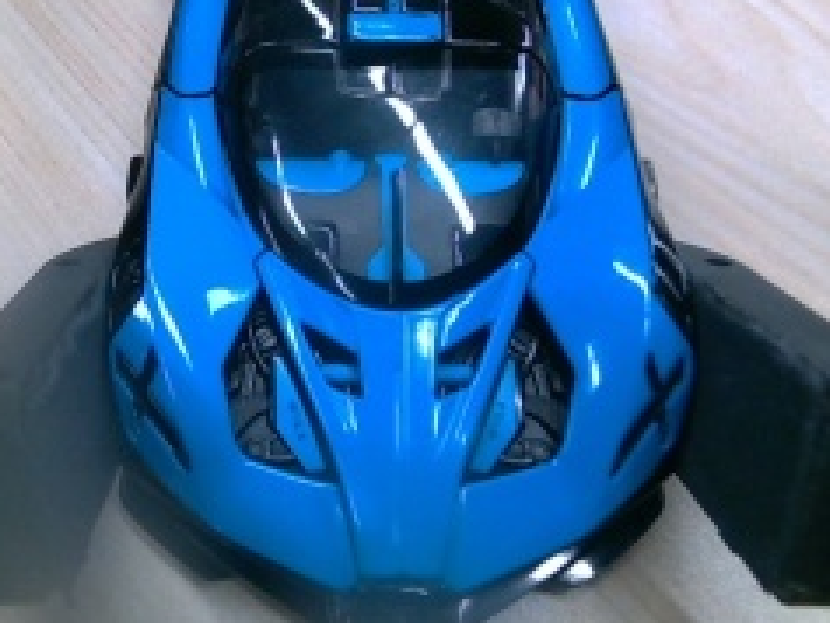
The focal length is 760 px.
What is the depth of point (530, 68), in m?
0.10
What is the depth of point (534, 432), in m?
0.08
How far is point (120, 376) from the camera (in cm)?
7.6
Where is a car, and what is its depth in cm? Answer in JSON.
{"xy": [404, 358], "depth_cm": 8.5}
